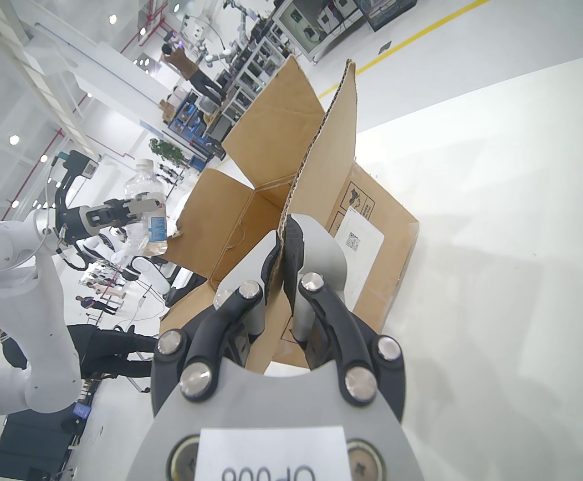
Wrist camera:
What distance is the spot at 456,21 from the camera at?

It's about 131.6 cm away.

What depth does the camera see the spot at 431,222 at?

I'd estimate 31.4 cm.

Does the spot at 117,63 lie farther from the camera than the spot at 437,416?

Yes

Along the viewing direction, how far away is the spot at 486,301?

I'd say 22.7 cm.

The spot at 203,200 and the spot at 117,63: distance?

roughly 664.7 cm

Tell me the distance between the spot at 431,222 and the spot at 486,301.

Looks like 12.7 cm.

